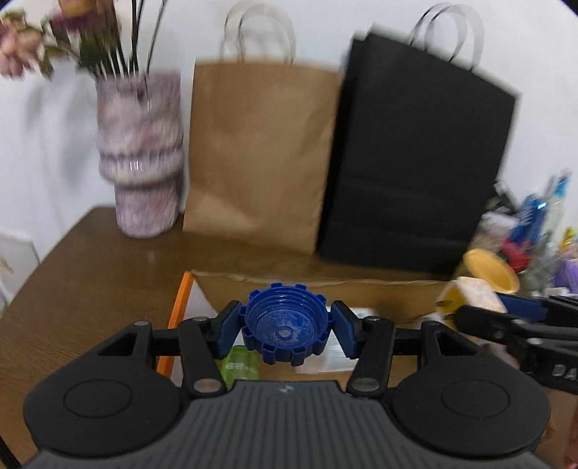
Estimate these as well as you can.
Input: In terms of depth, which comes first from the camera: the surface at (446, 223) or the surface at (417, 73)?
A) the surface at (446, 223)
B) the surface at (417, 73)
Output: B) the surface at (417, 73)
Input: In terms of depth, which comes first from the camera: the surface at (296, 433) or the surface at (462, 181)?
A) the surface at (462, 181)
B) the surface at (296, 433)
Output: B) the surface at (296, 433)
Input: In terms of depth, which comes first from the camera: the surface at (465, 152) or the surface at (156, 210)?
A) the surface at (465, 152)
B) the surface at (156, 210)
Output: A) the surface at (465, 152)
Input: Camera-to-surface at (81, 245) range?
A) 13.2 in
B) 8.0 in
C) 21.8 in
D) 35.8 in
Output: A) 13.2 in
